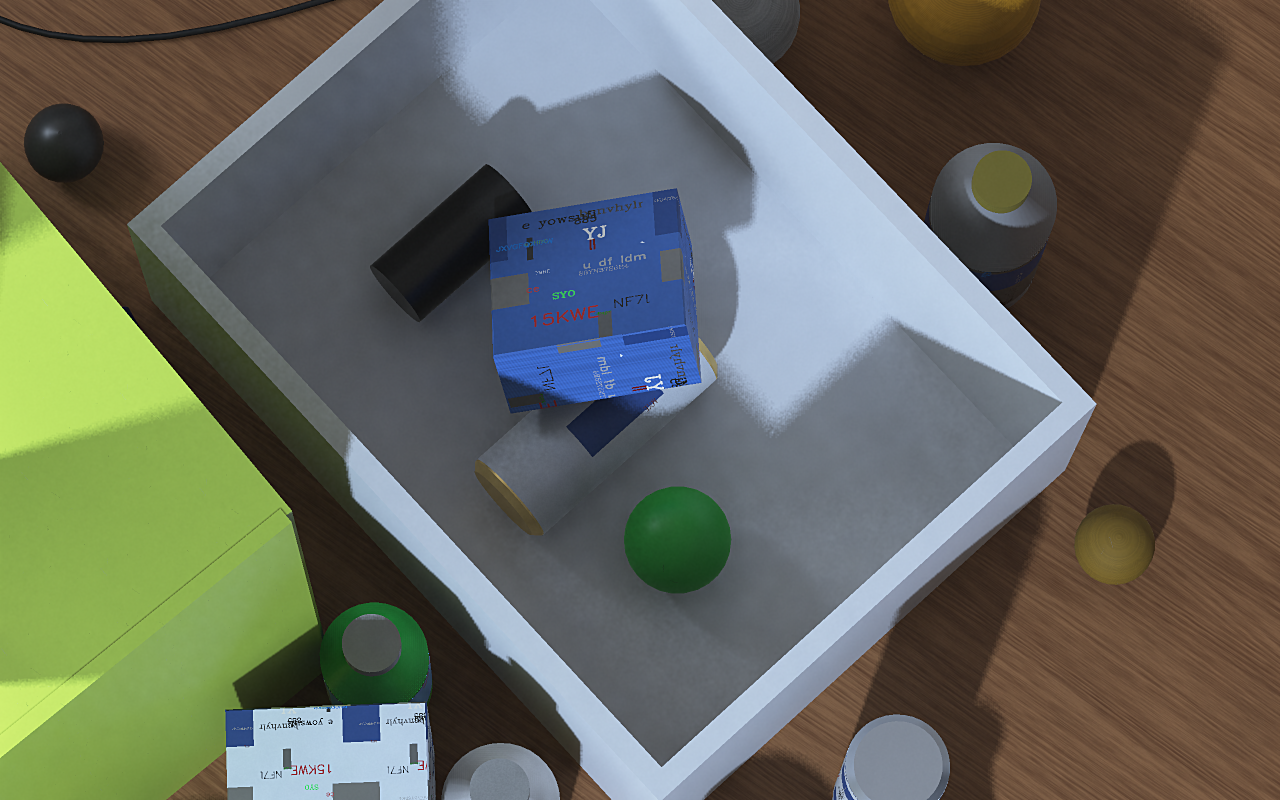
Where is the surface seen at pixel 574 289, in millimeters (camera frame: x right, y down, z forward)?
(-34, -58, 2763)

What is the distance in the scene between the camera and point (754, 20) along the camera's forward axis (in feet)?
9.270

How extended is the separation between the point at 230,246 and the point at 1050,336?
44.4cm

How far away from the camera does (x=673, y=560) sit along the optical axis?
109.13 inches

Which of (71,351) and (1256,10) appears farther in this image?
(1256,10)

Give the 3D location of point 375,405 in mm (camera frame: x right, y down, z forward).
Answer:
(-142, 3, 2840)

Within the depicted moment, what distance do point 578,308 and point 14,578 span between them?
1.473 feet

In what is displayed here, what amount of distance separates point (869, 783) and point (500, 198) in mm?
388

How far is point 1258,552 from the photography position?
283.3 centimetres

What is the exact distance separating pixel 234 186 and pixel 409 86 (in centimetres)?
15.1

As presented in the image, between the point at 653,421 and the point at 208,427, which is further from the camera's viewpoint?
the point at 653,421

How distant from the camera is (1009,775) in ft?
9.206

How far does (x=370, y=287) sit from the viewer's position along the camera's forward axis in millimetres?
2853

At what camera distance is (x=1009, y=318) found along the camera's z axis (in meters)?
2.684

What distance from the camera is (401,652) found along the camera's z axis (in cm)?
269.8

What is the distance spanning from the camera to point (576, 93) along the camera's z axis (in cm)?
287.8

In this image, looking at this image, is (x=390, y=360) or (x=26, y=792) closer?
(x=26, y=792)

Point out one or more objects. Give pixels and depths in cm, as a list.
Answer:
- bottle [995,215]: 271.6 cm
